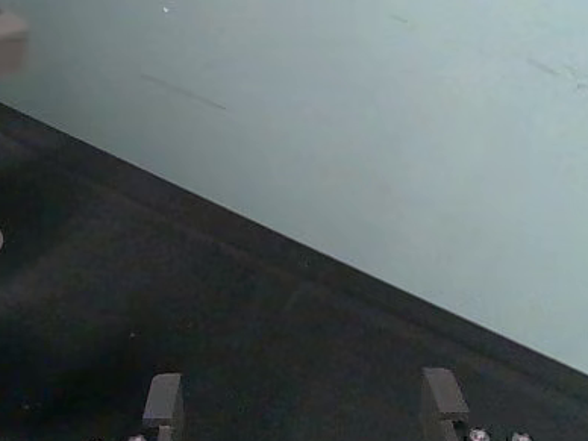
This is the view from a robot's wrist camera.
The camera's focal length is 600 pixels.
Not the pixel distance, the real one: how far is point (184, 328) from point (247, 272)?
Roughly 7.0 cm in a straight line.

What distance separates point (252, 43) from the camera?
About 68.7 cm from the camera.

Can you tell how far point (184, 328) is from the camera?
Roughly 32.0 cm.

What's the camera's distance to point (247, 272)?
Looks like 37.8 cm.

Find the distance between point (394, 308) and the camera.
Maybe 39.3 cm.

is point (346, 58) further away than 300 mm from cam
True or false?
True

